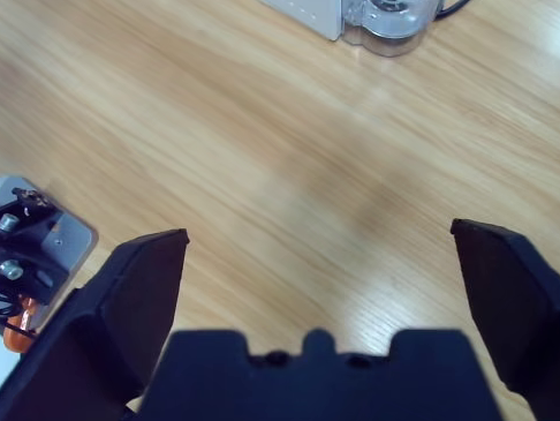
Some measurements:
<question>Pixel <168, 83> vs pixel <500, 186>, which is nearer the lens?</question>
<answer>pixel <500, 186></answer>
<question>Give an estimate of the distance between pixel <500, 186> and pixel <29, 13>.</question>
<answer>19.7 in</answer>
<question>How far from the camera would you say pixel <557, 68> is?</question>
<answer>11.5 in</answer>
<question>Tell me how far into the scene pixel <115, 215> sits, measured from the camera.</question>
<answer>13.4 in</answer>
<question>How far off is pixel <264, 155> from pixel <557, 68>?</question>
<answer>10.8 in</answer>
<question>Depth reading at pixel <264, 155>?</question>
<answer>12.8 in</answer>
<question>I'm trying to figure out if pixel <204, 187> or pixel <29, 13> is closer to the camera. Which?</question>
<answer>pixel <204, 187></answer>
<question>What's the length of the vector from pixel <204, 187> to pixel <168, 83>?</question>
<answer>4.3 in</answer>
